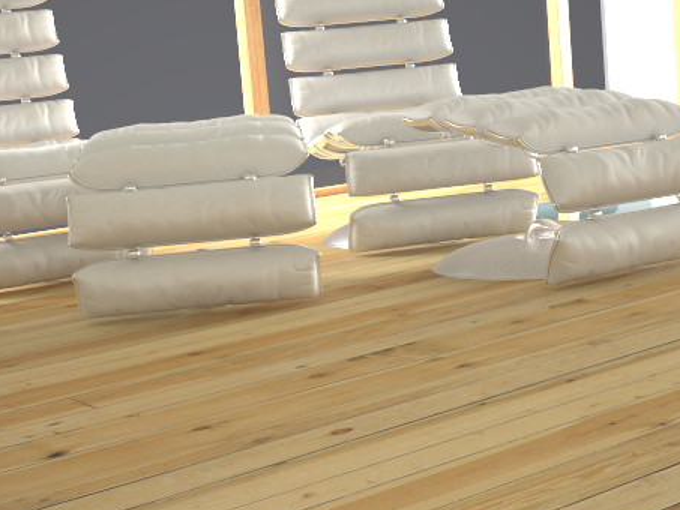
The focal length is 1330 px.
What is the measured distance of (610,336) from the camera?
97.7 inches

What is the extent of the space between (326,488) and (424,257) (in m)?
2.00

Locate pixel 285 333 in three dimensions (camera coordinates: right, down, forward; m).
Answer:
(-0.11, 0.16, 2.76)

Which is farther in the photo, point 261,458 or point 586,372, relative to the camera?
point 586,372

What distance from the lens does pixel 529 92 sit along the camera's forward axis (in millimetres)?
3476

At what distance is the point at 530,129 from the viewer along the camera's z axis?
3.03 m

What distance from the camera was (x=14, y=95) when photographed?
426cm

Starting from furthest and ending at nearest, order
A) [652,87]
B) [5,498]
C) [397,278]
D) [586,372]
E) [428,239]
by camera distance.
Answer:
[652,87] → [428,239] → [397,278] → [586,372] → [5,498]

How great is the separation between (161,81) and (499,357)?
122 inches

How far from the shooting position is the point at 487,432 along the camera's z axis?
6.28 feet

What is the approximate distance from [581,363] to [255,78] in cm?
338

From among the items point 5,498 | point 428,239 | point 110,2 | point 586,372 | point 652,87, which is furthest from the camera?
point 652,87

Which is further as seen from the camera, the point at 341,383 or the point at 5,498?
the point at 341,383

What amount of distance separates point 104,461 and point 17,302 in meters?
1.66

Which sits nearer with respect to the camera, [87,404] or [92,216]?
[87,404]

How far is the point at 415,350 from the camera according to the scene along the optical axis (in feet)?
8.20

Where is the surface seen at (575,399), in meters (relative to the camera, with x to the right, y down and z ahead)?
(0.36, 0.22, 2.06)

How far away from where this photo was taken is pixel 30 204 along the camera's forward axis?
359 centimetres

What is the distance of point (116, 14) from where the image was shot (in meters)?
5.05

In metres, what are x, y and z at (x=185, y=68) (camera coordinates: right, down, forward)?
(-0.62, -0.74, 5.26)

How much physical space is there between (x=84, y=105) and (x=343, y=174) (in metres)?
1.29

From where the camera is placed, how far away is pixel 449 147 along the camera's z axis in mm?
3765

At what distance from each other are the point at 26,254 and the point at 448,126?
4.05 feet
